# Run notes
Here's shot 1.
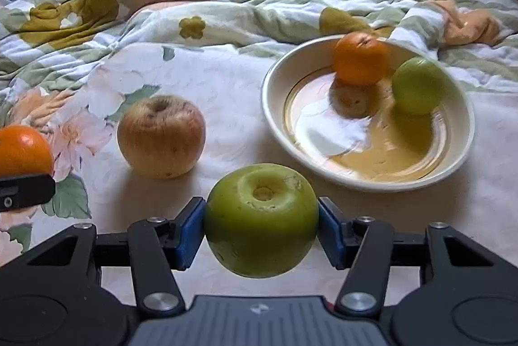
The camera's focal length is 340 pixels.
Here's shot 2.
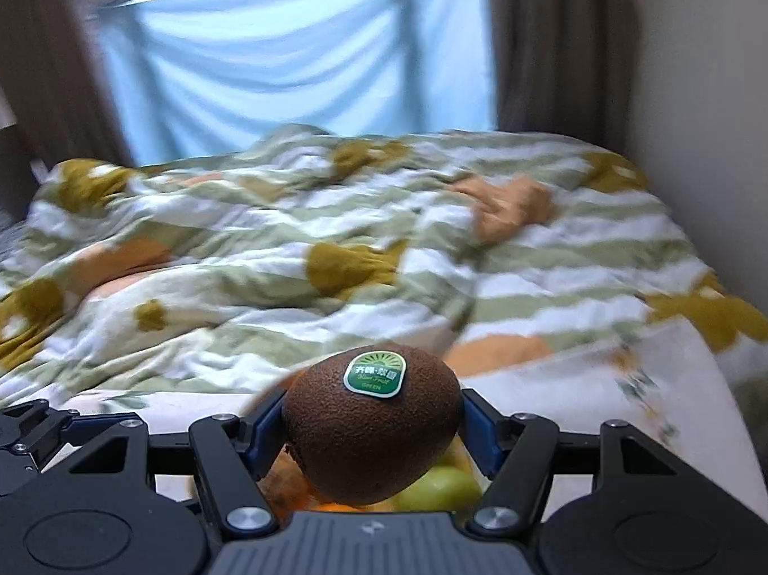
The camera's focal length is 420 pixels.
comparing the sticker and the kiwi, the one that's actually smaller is the sticker.
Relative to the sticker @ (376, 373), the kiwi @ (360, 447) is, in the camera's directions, 0.4 cm left, 1.9 cm down and 0.9 cm back.
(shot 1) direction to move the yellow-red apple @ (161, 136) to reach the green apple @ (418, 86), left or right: right
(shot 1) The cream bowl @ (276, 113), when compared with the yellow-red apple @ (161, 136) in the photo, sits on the right.
